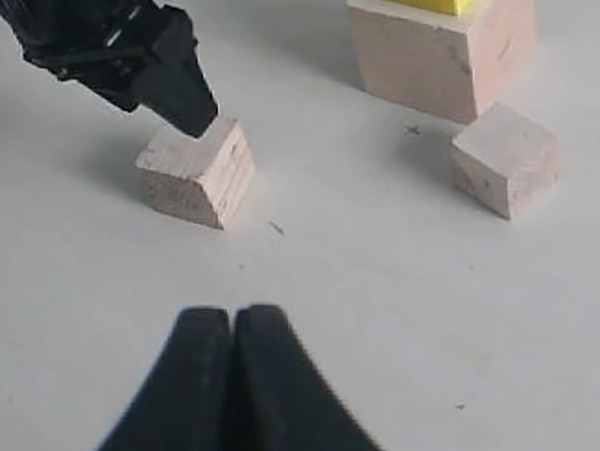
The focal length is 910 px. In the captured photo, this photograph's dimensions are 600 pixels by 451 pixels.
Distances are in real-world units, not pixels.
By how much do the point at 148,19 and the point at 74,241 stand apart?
0.605 ft

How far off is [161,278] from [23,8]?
0.191m

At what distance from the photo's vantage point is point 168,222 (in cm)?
57.5

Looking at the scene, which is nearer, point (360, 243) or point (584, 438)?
point (584, 438)

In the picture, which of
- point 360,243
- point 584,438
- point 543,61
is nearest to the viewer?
point 584,438

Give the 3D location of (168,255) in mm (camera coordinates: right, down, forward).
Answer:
(-80, 19, 559)

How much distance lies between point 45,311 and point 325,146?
7.97 inches

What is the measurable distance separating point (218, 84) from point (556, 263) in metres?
0.265

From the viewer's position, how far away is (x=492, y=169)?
494 millimetres

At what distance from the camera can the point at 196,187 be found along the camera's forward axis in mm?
531

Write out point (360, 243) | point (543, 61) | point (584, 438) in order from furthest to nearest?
1. point (543, 61)
2. point (360, 243)
3. point (584, 438)

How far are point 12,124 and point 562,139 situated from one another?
38.8 cm

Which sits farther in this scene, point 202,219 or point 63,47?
point 202,219

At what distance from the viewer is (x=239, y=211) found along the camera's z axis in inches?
22.38

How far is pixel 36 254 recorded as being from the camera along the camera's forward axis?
0.585m

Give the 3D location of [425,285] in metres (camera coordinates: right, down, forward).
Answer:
(0.068, 0.032, 0.509)

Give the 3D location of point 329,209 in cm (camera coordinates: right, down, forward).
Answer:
(1.8, -1.0, 55.2)

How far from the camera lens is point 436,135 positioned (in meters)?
0.567

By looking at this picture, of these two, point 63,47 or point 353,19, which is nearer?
point 63,47

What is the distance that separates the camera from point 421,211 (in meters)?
0.537

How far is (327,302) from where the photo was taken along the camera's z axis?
516 millimetres

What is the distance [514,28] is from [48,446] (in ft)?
1.176

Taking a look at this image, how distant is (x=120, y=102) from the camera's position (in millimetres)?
489
